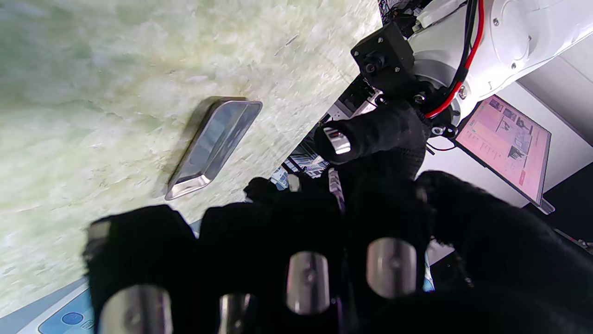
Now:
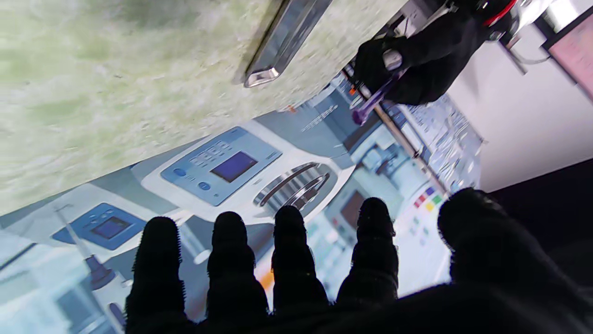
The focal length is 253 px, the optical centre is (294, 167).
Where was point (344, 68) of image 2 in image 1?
[284, 163]
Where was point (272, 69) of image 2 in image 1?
[202, 176]
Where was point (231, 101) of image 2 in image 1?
hidden
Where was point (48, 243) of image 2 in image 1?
out of view
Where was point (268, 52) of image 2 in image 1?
[196, 159]
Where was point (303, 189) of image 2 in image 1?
hidden
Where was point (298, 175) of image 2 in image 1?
hidden
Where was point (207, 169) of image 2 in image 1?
hidden
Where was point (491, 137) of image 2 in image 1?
hidden
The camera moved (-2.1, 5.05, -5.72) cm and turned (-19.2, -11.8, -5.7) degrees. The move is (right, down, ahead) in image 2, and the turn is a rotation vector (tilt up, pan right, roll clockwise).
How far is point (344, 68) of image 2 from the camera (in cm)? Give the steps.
In image 1: (284, 163)
Lens distortion: small
Without the rotation = (284, 163) rotated by (19.2, 11.8, 5.7) degrees = (343, 75)
Parallax in y = 75 - 68 = 7 px, too small to triangulate
Depth: about 118.6 cm
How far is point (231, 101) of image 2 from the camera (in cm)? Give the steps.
In image 1: hidden, so can't triangulate
Depth: about 59.5 cm
